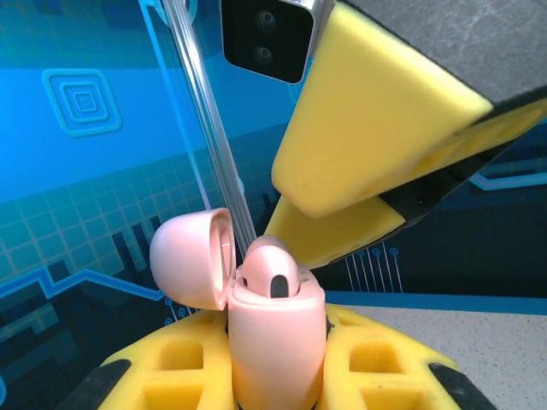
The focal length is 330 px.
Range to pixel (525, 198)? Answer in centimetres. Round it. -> 54 cm
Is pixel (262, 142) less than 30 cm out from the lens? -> No
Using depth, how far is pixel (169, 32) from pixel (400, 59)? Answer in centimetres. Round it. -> 84 cm
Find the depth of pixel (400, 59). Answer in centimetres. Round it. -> 6 cm
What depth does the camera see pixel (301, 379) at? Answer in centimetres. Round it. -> 6 cm
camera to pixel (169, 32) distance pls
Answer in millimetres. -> 762 mm
